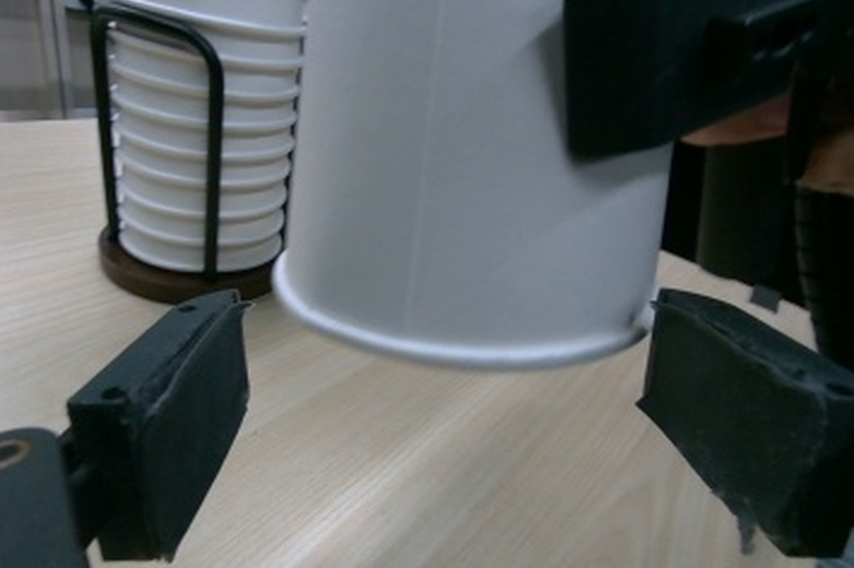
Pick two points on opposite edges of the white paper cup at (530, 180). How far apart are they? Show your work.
Real span ≈ 6.4 cm
Opposite edges: (299, 151), (664, 198)
Span in the image = √((664 − 299)² + (198 − 151)²) = 368 px
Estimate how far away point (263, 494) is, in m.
0.181
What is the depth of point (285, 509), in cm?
17.8
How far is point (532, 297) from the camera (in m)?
0.082
